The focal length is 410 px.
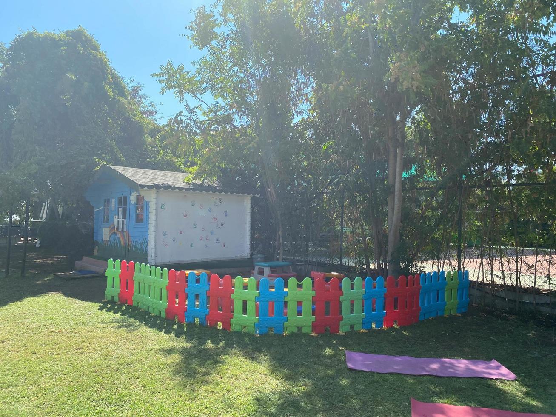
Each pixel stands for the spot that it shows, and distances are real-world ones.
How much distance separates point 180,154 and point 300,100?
475 cm

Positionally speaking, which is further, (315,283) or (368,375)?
(315,283)

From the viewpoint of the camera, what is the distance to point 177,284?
6.59 meters

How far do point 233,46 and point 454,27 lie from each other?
6.51m

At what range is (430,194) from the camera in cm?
841

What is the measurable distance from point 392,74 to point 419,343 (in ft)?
13.6

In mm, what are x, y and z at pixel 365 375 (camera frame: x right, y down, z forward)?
(955, 1828, 4484)

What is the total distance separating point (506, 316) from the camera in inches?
292

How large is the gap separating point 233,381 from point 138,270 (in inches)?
163

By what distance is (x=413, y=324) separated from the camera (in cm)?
663

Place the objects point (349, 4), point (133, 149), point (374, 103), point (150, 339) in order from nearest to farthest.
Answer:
1. point (150, 339)
2. point (374, 103)
3. point (349, 4)
4. point (133, 149)

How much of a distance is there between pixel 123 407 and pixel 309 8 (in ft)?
32.5

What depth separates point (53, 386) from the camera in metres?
4.05

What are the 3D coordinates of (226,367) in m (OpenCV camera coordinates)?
(-0.59, 1.79, 4.63)

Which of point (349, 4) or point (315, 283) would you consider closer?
point (315, 283)

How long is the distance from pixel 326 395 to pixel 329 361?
38.2 inches

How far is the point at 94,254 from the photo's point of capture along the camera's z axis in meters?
15.8

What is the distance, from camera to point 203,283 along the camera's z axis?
6.32 metres

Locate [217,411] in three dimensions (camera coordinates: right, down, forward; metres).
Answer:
(-0.53, 1.76, 3.55)

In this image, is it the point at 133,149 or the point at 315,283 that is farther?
the point at 133,149

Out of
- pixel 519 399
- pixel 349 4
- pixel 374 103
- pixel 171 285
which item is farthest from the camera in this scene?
pixel 349 4

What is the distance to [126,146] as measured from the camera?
789 inches

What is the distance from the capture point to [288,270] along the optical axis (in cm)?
1102
